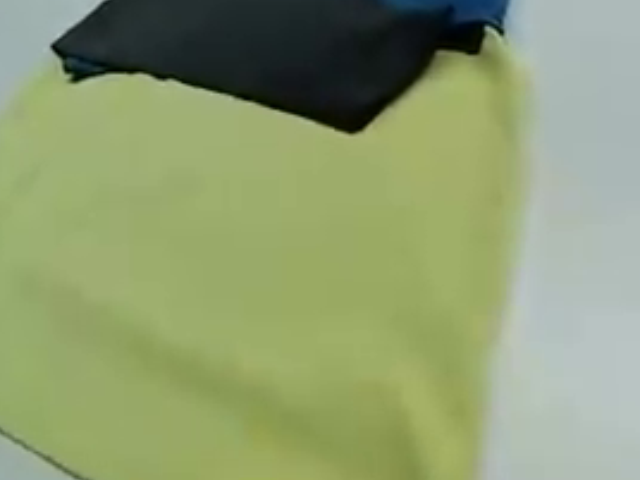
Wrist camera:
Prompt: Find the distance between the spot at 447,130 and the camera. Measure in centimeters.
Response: 20.5 cm, roughly.

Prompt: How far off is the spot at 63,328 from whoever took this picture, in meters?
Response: 0.191 m or so.

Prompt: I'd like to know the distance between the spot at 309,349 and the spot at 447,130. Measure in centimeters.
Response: My estimate is 11.0 cm.

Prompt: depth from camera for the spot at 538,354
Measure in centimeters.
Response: The camera is 14.1 cm from the spot at 538,354.

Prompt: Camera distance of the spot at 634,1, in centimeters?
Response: It's 24.8 cm away.

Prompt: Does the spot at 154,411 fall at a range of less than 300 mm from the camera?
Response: Yes

